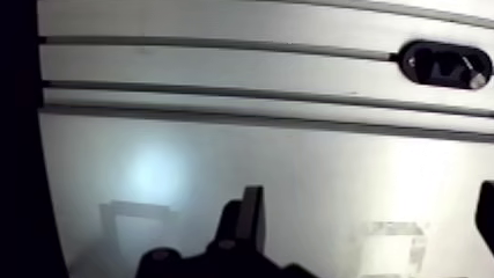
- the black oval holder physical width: 4.5 centimetres.
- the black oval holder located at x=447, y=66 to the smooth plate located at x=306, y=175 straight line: 18.9 centimetres.
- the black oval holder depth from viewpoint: 43.3 centimetres.
